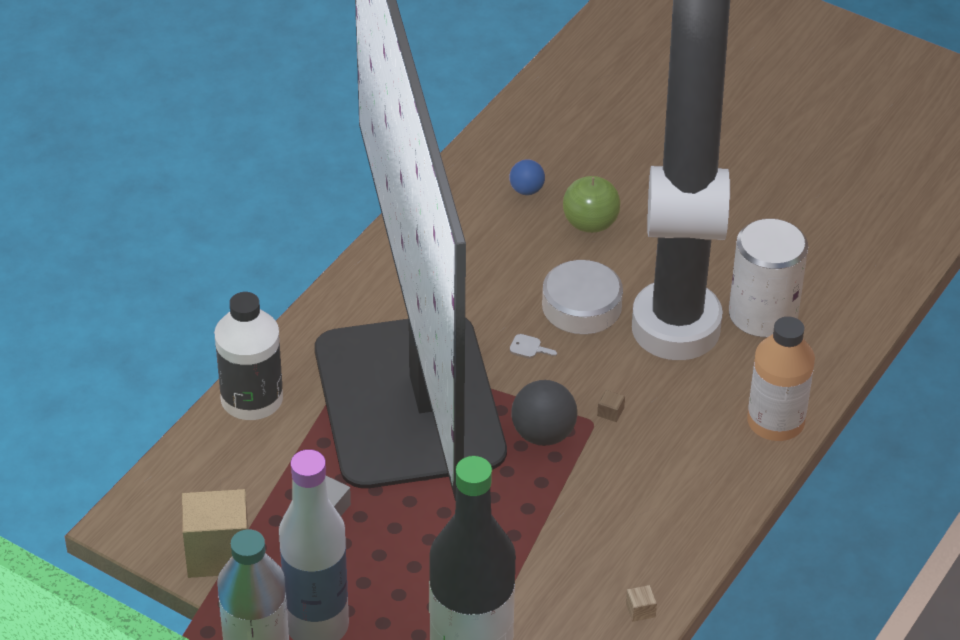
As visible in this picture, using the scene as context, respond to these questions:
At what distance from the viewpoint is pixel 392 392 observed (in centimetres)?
258.2

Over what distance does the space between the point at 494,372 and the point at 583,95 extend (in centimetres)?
45.6

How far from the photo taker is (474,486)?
6.952 ft

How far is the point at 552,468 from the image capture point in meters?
2.526

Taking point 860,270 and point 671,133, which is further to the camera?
point 860,270

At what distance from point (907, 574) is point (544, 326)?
1083mm

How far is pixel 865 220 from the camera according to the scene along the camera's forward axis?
2.786 m

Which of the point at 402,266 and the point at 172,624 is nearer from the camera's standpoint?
the point at 402,266

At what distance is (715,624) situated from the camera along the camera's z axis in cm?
347.4

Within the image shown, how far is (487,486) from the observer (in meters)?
2.128

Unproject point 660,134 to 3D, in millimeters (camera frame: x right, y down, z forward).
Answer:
(207, -213, 2882)

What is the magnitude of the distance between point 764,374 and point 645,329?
0.170 metres

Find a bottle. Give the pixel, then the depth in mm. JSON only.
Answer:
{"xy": [472, 565], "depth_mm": 2173}

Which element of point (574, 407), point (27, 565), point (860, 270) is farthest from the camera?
point (860, 270)

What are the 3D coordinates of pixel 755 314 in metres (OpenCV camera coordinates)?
(0.289, -0.006, 2.631)

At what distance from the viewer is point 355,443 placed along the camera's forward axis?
2.533m

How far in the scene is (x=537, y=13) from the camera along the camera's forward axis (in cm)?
440.8

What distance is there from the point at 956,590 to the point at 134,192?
2115mm
